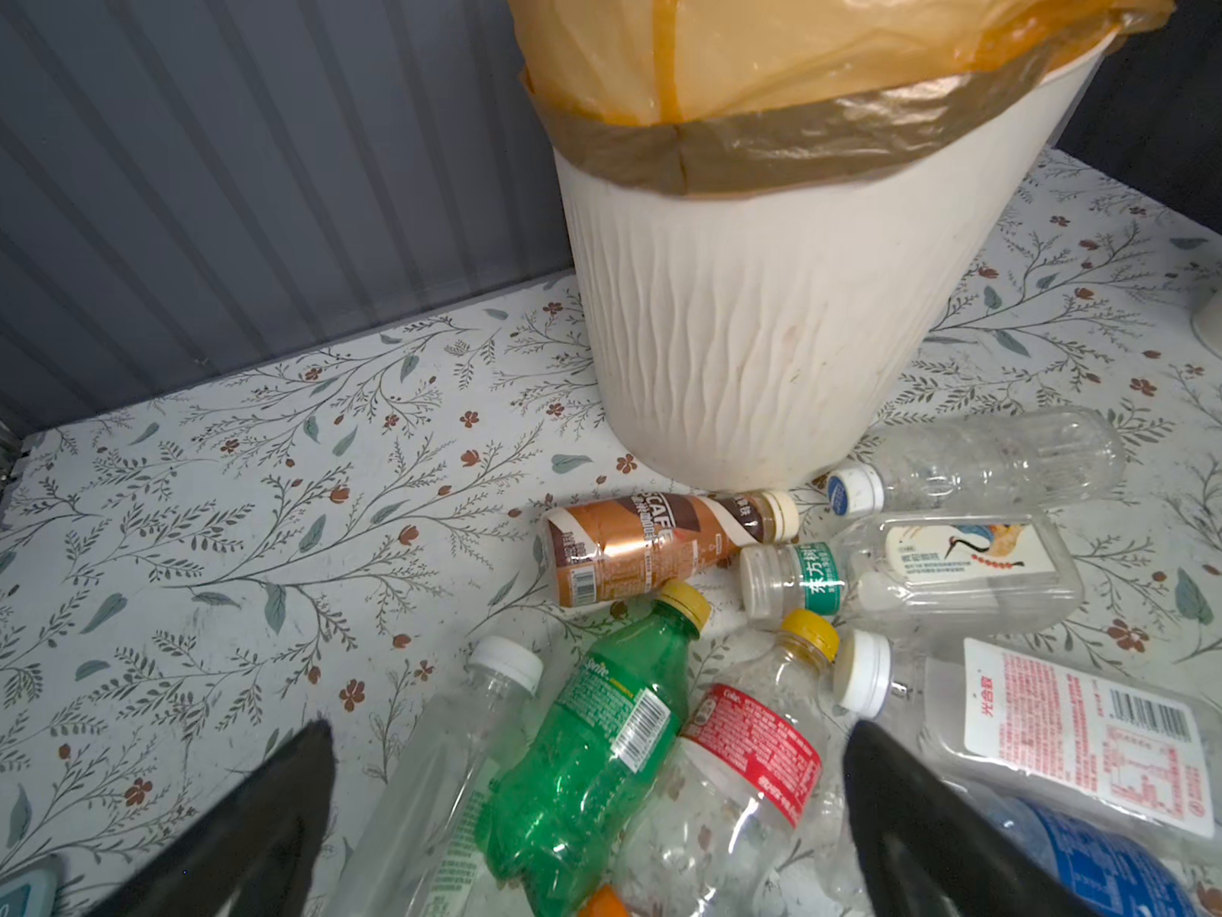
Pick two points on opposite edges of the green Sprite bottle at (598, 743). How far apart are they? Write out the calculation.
Real size ≈ 5.7 cm
Opposite edges: (547, 716), (656, 775)
Apparent size = √((656 − 547)² + (775 − 716)²) = 124 px
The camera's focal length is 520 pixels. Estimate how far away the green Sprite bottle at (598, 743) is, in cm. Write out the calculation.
Distance from the camera = focal length × real size / apparent size = 520 × 5.7 / 124 = 23.9 cm
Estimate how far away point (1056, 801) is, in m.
0.228
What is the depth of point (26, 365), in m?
0.469
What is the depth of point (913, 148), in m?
0.169
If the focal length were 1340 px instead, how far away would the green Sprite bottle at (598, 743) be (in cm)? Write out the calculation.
Distance from the camera = focal length × real size / apparent size = 1340 × 5.7 / 124 = 61.6 cm
